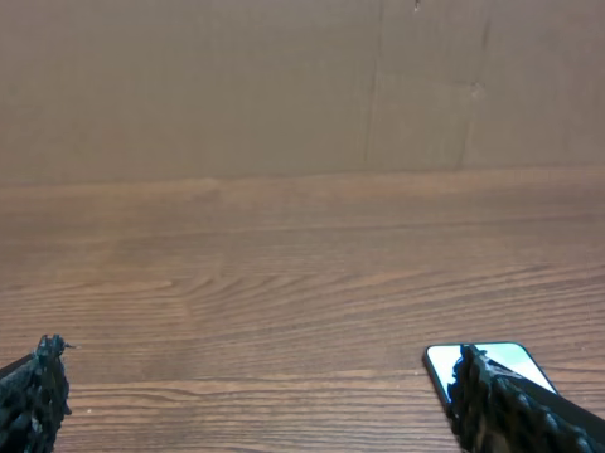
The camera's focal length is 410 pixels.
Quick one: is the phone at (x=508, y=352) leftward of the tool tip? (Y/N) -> N.
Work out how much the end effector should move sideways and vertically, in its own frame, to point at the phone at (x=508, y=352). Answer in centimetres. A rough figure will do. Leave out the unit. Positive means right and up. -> 18, -15
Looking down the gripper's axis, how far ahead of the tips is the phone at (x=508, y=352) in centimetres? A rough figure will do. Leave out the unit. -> 16
